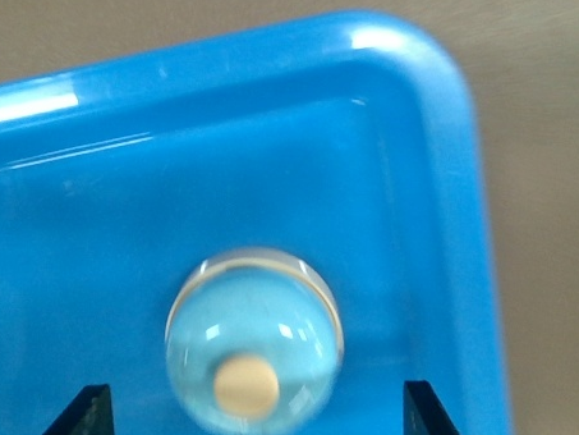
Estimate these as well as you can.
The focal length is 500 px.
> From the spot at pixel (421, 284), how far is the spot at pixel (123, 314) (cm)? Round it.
11 cm
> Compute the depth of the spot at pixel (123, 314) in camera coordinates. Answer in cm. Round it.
19 cm
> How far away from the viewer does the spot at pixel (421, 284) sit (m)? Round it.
0.17 m
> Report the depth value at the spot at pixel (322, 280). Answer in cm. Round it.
18 cm
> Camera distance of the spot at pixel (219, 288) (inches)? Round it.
6 in
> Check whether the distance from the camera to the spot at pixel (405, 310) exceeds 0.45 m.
No
